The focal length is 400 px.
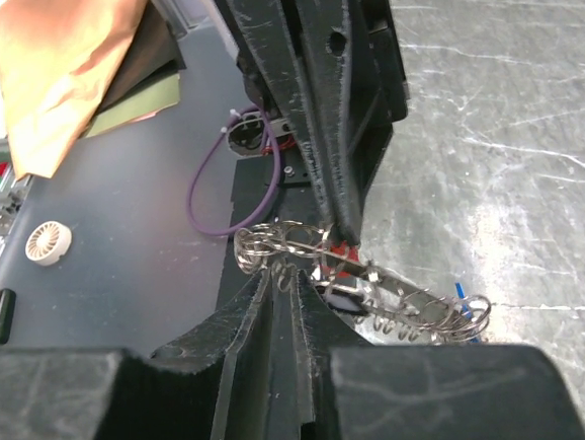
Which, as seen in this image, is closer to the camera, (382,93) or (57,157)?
(382,93)

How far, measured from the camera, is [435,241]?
41.1 centimetres

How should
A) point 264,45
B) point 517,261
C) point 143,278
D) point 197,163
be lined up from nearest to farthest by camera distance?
point 264,45 < point 517,261 < point 143,278 < point 197,163

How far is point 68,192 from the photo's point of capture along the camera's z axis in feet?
2.025

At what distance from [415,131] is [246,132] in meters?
0.225

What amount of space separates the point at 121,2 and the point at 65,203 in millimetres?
393

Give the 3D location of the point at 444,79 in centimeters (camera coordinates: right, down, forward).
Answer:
(19.5, -17.9, 50.9)

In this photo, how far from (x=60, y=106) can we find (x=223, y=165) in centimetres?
32.9

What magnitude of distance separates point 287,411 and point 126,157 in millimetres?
446

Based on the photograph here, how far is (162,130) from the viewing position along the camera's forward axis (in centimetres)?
61.8

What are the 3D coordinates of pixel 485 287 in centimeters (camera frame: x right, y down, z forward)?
(18.4, 6.4, 37.5)

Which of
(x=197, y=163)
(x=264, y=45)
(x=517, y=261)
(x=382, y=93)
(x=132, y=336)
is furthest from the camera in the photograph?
(x=197, y=163)

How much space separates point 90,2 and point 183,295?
23.58 inches

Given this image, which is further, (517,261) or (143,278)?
(143,278)

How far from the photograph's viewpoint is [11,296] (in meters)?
0.532

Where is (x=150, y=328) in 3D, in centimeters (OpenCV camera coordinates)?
(-16.4, 12.6, 45.7)

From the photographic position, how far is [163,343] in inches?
3.12

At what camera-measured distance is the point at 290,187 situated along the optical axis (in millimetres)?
492

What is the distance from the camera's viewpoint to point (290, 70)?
0.167 metres

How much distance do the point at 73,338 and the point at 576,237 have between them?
1.851ft

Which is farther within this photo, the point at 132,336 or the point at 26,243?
the point at 26,243

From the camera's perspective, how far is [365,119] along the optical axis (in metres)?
0.188

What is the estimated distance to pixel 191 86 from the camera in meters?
0.647
